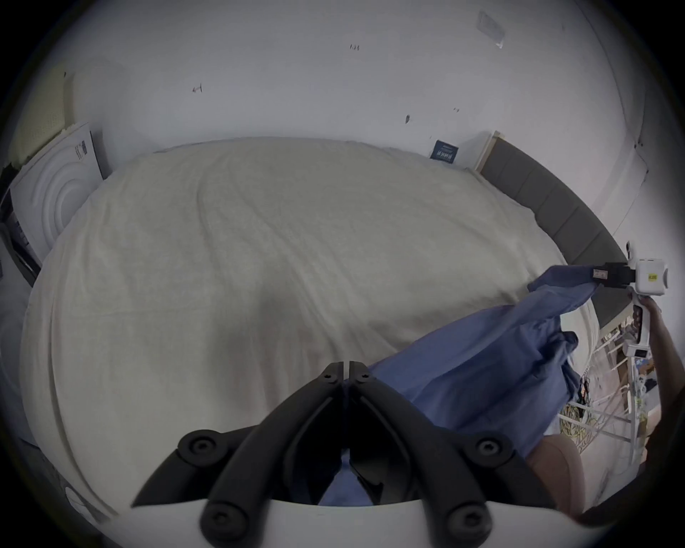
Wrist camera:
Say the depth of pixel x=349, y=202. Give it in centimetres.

43.9 centimetres.

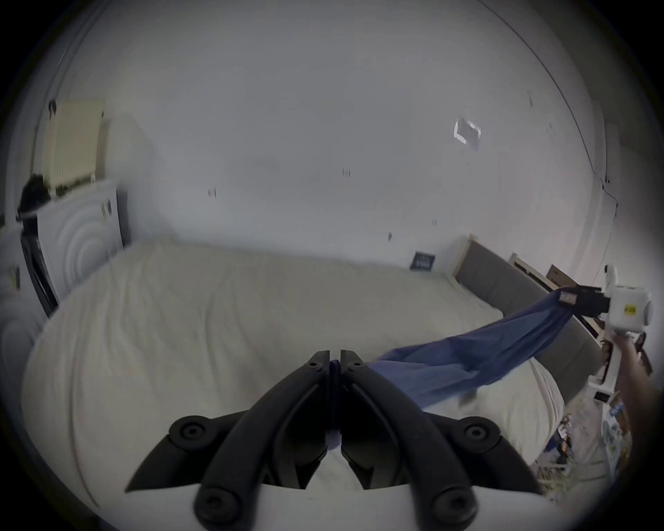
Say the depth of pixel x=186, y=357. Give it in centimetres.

34.9 centimetres.

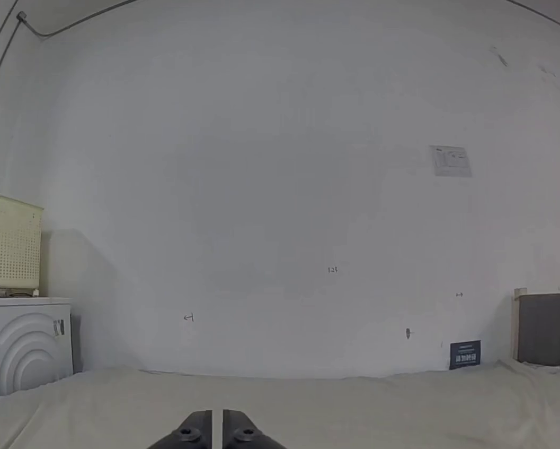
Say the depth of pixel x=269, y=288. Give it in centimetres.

128.0 centimetres.

